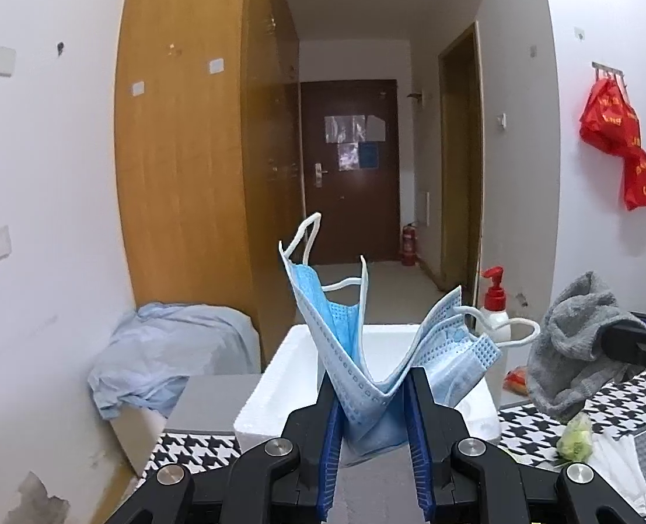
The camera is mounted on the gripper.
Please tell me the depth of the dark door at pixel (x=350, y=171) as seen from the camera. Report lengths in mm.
3804 millimeters
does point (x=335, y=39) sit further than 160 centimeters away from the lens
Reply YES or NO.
YES
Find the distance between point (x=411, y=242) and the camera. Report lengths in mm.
3779 millimeters
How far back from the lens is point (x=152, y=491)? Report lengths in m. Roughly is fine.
0.06 meters
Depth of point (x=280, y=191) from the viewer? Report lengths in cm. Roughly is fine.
234 centimeters
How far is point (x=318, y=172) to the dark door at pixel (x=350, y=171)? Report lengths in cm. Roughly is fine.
34 centimeters
